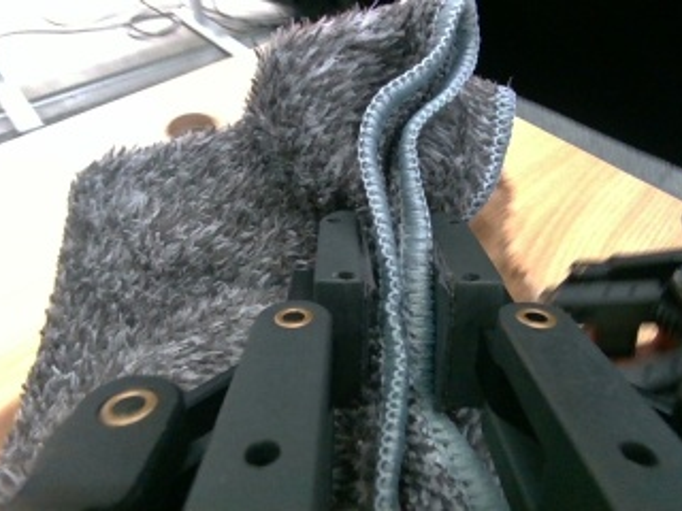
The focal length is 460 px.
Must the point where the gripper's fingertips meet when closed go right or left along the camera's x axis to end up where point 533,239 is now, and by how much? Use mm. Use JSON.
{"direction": "right", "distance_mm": 137}

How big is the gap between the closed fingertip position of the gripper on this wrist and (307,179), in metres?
0.025

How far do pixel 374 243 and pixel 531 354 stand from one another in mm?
43

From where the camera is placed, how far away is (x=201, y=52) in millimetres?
1810

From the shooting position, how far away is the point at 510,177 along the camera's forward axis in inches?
15.38

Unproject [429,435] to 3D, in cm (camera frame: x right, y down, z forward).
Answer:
(1.6, 3.2, 8.1)

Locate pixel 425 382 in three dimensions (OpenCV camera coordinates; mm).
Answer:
(16, 24, 88)

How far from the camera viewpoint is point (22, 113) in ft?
4.831

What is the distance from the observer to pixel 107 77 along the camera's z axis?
1.681 m

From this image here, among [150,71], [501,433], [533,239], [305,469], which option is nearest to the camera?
[305,469]

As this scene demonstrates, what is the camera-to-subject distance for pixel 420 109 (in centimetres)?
10.4

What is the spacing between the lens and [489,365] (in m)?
0.078

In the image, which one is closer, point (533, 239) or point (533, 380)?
point (533, 380)

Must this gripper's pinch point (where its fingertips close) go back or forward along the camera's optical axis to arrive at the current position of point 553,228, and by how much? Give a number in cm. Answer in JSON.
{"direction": "forward", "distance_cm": 24.4}

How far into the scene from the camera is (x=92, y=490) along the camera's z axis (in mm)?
49

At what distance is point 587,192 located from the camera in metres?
0.380

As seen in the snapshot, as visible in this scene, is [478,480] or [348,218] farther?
[348,218]

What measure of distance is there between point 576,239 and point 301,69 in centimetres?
30.1

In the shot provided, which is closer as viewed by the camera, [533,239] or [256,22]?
[533,239]

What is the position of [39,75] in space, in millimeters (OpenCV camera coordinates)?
(-1065, -638, 1672)

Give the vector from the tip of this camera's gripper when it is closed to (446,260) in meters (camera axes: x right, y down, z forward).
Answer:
(0.011, 0.006, -0.020)

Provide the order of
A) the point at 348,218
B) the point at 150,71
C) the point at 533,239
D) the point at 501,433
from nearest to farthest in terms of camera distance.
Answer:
the point at 501,433
the point at 348,218
the point at 533,239
the point at 150,71

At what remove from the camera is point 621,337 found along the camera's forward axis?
208 mm

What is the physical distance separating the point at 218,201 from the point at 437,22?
72mm

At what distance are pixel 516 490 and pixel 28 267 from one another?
35.2 cm
